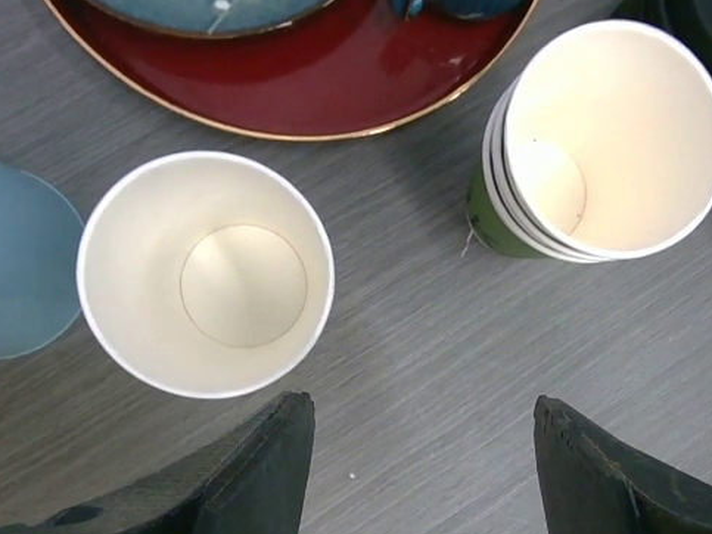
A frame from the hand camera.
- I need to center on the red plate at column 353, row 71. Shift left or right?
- Left.
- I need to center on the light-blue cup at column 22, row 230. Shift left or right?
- Left.
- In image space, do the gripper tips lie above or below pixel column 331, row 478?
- Above.
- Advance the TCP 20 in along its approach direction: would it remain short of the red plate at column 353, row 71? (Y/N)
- N.
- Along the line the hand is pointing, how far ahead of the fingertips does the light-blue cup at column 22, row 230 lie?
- 11.6 cm.
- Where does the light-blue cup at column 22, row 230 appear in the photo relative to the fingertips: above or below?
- Above.
